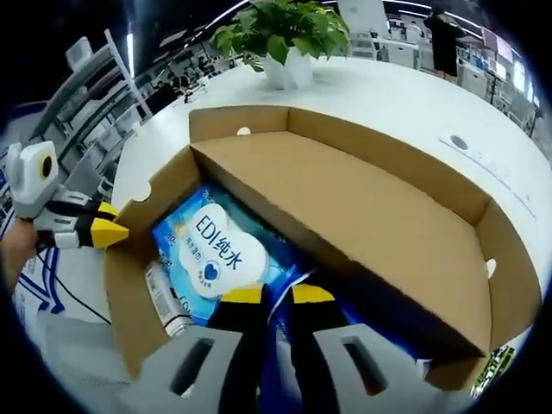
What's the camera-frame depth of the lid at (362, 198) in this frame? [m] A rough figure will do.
It's 0.11 m away.
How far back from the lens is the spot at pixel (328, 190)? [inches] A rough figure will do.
Its depth is about 5 in.
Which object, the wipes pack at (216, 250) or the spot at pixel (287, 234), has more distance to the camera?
I think the wipes pack at (216, 250).
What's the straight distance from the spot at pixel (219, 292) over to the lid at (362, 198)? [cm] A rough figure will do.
That's roughly 13 cm.
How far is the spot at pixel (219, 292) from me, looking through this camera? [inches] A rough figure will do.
Roughly 5 in from the viewpoint.
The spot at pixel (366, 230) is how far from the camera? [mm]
Around 82 mm.
